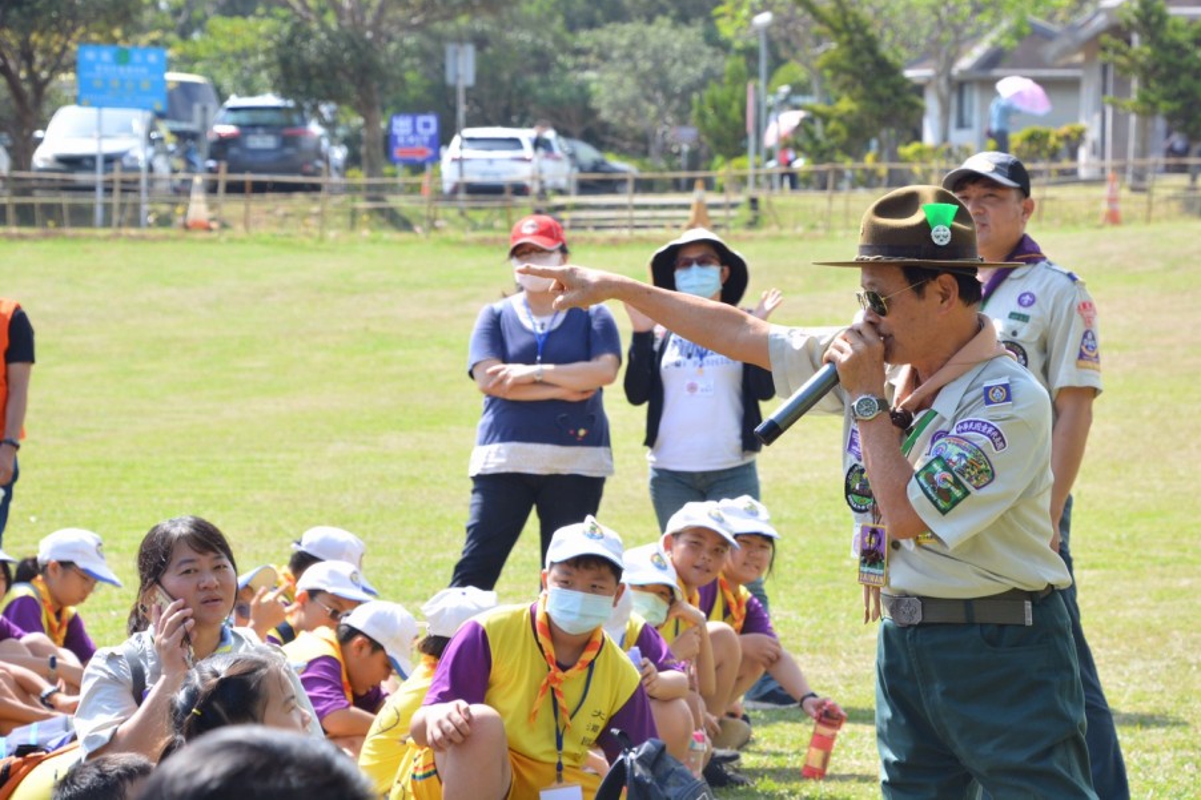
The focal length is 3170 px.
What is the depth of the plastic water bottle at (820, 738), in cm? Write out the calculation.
Endpoints: (834, 705), (808, 779)
True span ≈ 28.0 cm
Span in pixels = √((834 - 808)² + (779 - 705)²) = 78 px
Depth = focal length · true span / span in pixels = 3170 · 28.0 / 78 = 1137.9 cm
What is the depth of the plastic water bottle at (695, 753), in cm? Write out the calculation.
Endpoints: (702, 730), (694, 774)
True span ≈ 15.5 cm
Span in pixels = √((702 - 694)² + (774 - 730)²) = 45 px
Depth = focal length · true span / span in pixels = 3170 · 15.5 / 45 = 1091.9 cm
